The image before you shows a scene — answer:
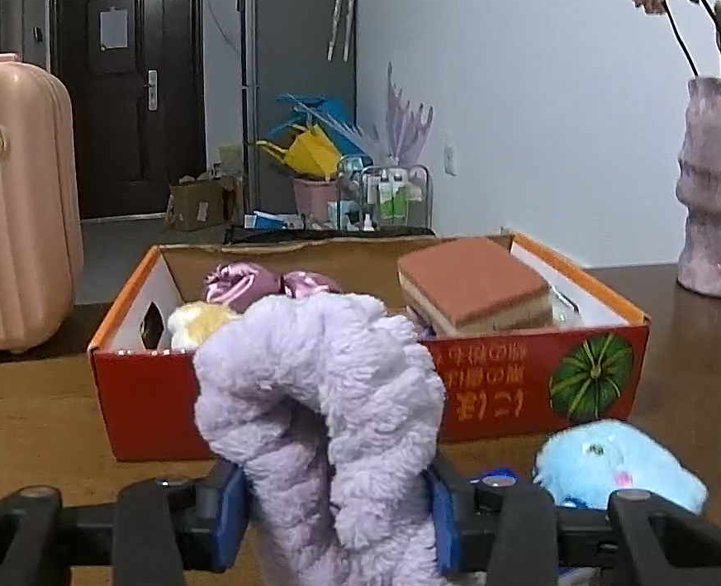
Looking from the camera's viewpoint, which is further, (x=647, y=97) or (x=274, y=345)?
(x=647, y=97)

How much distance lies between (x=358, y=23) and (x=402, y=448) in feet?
10.124

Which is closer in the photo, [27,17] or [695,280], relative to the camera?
[695,280]

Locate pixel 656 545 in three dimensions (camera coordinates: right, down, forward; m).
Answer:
(0.044, 0.037, 0.079)

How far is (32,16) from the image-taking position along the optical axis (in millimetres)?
3580

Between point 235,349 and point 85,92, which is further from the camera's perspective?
point 85,92

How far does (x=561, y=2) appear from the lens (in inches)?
49.34

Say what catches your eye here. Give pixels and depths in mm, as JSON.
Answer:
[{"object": "blue plush", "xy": [614, 469], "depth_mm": 268}, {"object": "red cardboard box", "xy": [506, 394], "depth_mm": 353}, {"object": "fluffy lilac scrunchie", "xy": [333, 411], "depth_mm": 117}]

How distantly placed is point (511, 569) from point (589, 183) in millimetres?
1305

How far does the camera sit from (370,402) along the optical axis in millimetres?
117

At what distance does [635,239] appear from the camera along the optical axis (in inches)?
44.20

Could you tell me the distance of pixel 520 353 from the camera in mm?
344

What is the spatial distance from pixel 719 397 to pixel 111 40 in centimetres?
477.9

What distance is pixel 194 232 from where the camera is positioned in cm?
406.0

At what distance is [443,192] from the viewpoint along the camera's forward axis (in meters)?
2.070

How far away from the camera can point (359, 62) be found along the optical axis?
293.8 cm

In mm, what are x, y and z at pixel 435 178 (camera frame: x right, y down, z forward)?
(263, -398, 2126)

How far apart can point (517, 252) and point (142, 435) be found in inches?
14.58
